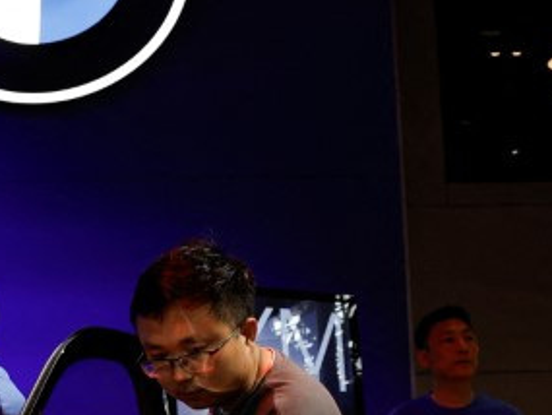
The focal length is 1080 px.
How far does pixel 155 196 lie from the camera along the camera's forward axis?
504cm

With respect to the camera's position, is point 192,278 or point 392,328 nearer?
point 192,278

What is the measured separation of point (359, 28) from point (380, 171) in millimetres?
739

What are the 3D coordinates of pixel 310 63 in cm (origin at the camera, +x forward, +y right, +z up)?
(527, 17, 69)

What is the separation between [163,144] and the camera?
512 centimetres

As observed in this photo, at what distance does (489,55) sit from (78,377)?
355 centimetres

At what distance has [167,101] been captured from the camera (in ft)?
17.0

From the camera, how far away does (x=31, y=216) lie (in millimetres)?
4952

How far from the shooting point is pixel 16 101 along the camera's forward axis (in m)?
5.10

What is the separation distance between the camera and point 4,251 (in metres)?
4.89

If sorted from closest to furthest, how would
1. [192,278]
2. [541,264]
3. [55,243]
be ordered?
[192,278]
[55,243]
[541,264]

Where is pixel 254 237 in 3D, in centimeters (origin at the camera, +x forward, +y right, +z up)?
(500, -10, -14)

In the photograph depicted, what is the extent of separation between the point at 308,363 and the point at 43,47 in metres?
2.02

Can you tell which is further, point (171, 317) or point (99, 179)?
point (99, 179)

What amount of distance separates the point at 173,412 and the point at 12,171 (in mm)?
1636

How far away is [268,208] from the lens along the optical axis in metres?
5.05

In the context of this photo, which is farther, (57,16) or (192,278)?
(57,16)

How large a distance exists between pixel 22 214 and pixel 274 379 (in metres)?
3.23

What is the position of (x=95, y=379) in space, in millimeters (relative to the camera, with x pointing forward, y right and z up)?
(4754, -807, -767)

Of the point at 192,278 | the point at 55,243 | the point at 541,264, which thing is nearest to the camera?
the point at 192,278

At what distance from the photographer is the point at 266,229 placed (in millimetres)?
5020

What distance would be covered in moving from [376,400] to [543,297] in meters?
1.51

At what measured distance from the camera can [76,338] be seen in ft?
7.25
